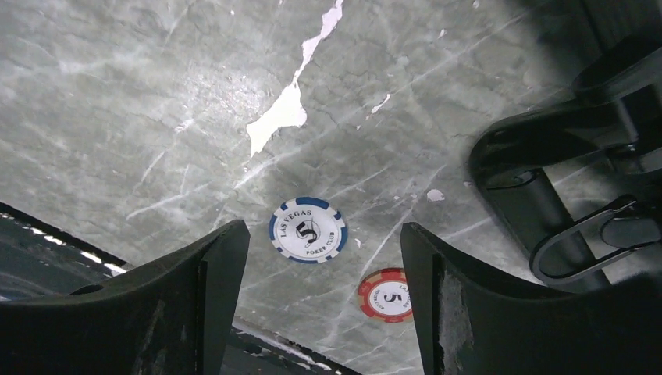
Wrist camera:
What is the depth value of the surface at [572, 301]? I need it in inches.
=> Roughly 1.6 inches.
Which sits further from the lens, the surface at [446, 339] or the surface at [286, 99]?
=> The surface at [286, 99] is the more distant one.
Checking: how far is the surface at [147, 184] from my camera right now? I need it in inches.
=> Looks like 6.7 inches.
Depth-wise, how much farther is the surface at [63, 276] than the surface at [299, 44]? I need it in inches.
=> Roughly 2.5 inches farther from the camera.
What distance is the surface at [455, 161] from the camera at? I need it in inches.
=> Approximately 6.1 inches.
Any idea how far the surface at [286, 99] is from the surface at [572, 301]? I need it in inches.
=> About 5.0 inches.
